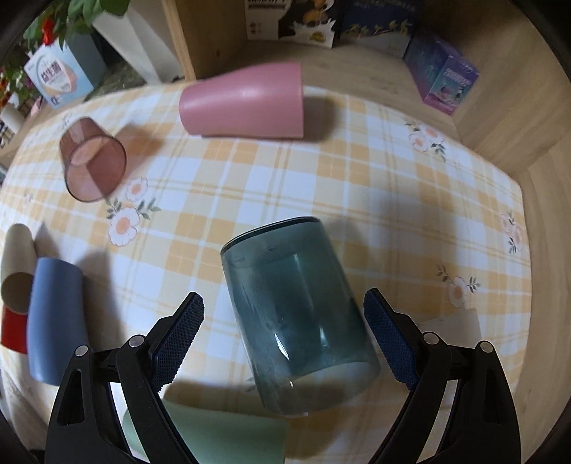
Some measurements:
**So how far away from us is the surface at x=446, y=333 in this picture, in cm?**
Roughly 14.3 cm from the viewpoint.

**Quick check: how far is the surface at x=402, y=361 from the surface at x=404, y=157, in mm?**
Just about 202 mm.

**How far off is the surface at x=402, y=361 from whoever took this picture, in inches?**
That's 2.6 in.

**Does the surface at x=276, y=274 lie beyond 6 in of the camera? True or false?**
False.

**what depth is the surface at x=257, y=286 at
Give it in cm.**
Around 9.6 cm.

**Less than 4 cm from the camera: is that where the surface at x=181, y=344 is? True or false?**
False.

